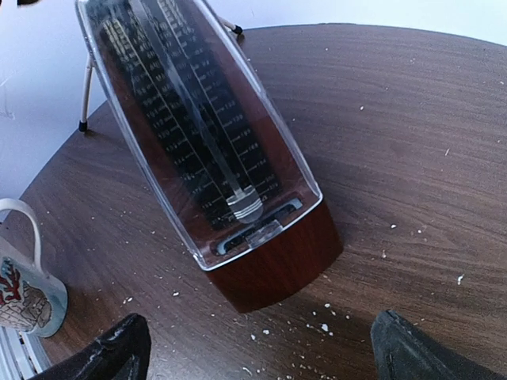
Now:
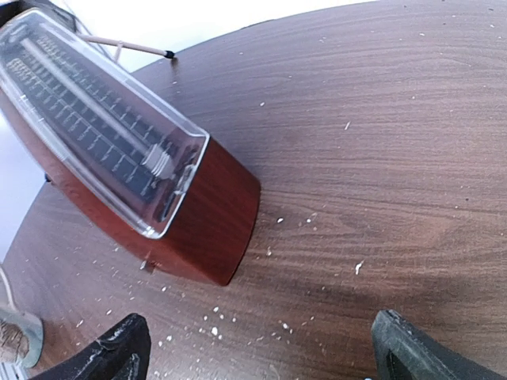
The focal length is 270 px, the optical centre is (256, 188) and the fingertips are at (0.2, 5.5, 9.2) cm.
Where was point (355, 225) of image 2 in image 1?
[457, 242]
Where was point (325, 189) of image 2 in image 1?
[432, 206]
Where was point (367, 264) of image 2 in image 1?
[467, 277]
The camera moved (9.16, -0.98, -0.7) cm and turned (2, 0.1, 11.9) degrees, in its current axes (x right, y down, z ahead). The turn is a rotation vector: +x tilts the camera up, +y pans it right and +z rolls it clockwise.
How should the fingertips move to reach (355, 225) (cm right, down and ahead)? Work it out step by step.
Same point in image 1: (457, 242)
Lens distortion: too large to triangulate
Depth ≈ 16.6 cm
Right of the camera ≈ 6.4 cm
Down from the camera ≈ 2.4 cm
Offset = (right, down, depth) − fingertips = (6.4, 2.4, 16.6) − (0.2, 5.5, 9.2) = (6.2, -3.1, 7.4) cm
Between the fingers? no
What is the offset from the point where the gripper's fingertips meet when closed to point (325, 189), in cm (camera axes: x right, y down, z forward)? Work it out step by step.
Same point in image 1: (432, 206)
Lens distortion: too large to triangulate
Depth ≈ 19.2 cm
Right of the camera = (x − centre x) × depth / focal length = (325 − 256) × 19.2 / 270 = 4.9 cm
Down from the camera = (y − centre y) × depth / focal length = (189 − 188) × 19.2 / 270 = 0.1 cm
Offset = (right, down, depth) − fingertips = (4.9, 0.1, 19.2) − (0.2, 5.5, 9.2) = (4.7, -5.4, 10.0) cm
Between the fingers? no
